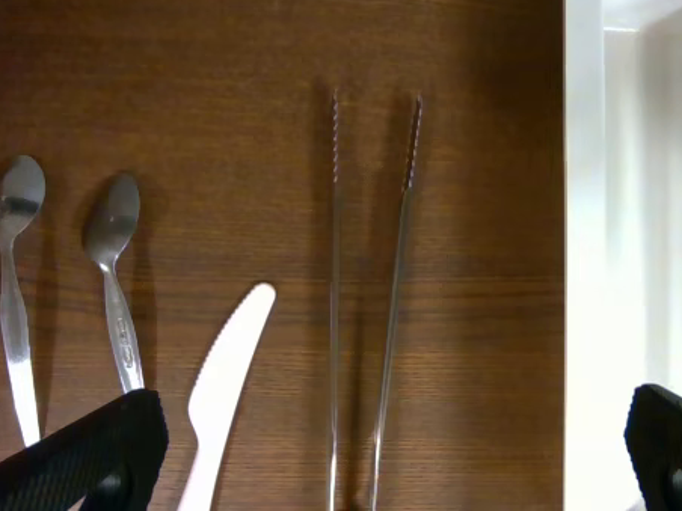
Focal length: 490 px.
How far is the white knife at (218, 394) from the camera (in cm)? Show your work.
Actual span: about 2.3 cm
Edge pixels: (193, 387), (238, 401)
Apparent span = sqrt((238 - 193)^2 + (401 - 387)^2) = 47 px
Depth = focal length * actual span / apparent span = 490 * 2.3 / 47 = 24.0 cm
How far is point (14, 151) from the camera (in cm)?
23.1
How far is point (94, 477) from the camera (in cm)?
7.4
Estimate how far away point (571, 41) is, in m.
0.204
